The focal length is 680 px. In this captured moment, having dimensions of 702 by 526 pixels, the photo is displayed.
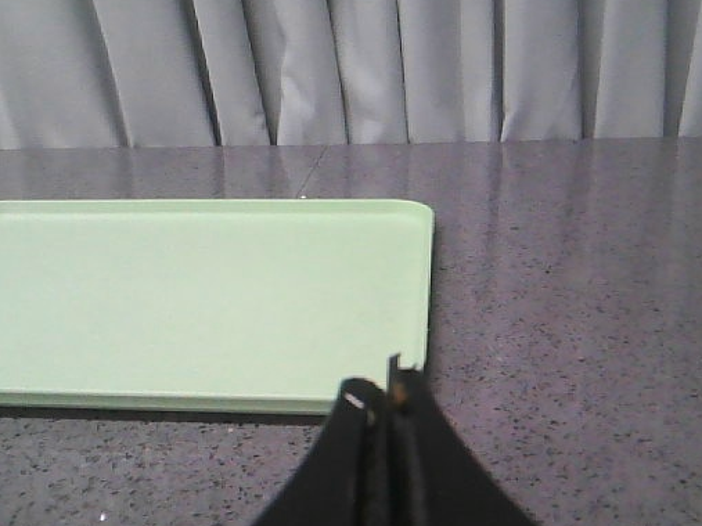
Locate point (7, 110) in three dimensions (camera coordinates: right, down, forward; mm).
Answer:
(-390, -174, 788)

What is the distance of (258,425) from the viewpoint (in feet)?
0.943

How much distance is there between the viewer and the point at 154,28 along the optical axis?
2.402ft

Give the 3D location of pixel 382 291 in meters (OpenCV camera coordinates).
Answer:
(0.018, 0.016, 0.393)

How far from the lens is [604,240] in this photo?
0.451 meters

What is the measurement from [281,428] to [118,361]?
101 mm

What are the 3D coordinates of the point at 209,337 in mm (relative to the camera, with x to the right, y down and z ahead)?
(-72, 38, 355)

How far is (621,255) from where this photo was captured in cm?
42.8

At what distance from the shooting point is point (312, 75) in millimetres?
732

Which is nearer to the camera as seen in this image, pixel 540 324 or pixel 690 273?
pixel 540 324

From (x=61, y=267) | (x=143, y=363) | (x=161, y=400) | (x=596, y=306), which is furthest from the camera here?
(x=61, y=267)

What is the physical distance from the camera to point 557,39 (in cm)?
67.4

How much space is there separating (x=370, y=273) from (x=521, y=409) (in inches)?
6.02

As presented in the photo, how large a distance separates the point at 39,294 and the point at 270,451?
0.214m

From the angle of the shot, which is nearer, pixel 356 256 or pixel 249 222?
pixel 356 256

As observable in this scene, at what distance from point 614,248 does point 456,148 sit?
0.956 ft

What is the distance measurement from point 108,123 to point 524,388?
2.090 ft

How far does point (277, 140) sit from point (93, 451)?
53.2 centimetres

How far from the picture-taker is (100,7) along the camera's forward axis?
28.54 inches

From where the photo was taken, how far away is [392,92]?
0.723m

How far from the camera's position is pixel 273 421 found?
11.41 inches

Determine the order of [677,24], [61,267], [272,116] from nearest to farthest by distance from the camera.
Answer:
[61,267]
[677,24]
[272,116]

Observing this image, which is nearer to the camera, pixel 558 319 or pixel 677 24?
pixel 558 319
